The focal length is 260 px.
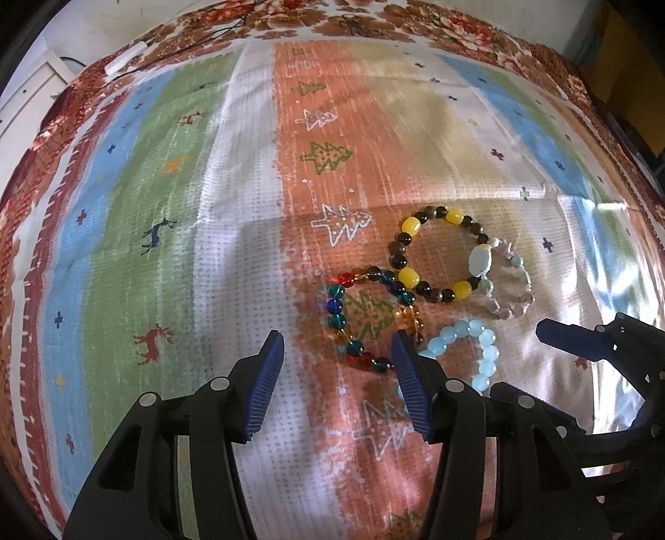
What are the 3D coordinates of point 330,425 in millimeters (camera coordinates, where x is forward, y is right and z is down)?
(126, -4, 86)

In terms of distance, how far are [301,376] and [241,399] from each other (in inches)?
2.66

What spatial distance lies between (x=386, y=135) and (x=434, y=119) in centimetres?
7.7

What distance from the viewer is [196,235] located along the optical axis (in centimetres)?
16.4

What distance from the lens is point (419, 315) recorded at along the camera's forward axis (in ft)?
0.515

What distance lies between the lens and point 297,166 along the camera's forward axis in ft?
0.645

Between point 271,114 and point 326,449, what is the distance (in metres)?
0.292

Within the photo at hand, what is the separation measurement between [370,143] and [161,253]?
201 mm

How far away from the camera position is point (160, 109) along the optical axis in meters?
0.233

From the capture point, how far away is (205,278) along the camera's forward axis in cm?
15.4

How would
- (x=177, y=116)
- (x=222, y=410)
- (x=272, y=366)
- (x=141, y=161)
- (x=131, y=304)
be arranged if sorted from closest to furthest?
(x=222, y=410)
(x=272, y=366)
(x=131, y=304)
(x=141, y=161)
(x=177, y=116)

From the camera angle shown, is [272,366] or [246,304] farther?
[246,304]

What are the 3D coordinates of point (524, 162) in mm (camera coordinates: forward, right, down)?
(224, 226, -135)

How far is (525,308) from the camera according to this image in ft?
0.514

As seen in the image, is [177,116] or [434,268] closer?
[434,268]

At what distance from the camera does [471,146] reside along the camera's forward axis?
22.3 centimetres

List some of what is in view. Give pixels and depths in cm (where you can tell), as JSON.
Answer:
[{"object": "multicoloured glass bracelet", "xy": [366, 316]}, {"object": "pale blue bracelet", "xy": [470, 353]}, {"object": "striped cloth", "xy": [175, 233], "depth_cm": 16.4}]

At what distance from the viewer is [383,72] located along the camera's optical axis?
278mm
